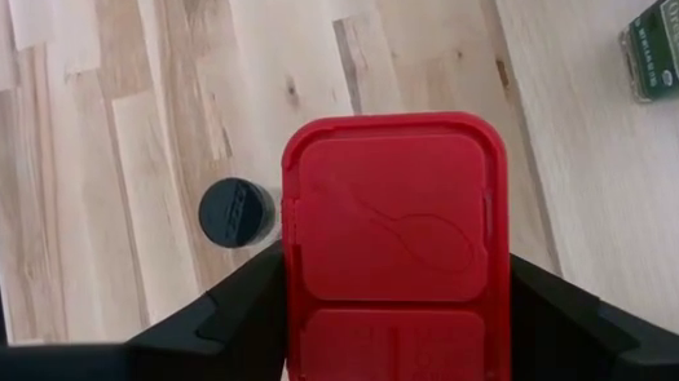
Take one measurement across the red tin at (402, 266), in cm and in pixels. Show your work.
Real size ≈ 4.6 cm
Endpoints: (286, 268), (510, 265)
Apparent size = √((510 − 286)² + (268 − 265)²) = 224 px
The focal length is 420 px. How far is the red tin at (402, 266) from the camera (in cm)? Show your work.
Depth = focal length × real size / apparent size = 420 × 4.6 / 224 = 8.6 cm
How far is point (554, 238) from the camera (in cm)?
21.1
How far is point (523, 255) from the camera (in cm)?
35.2
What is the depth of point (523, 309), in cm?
8.2
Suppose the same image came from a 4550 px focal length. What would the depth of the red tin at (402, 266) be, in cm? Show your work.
Depth = focal length × real size / apparent size = 4550 × 4.6 / 224 = 93.4 cm
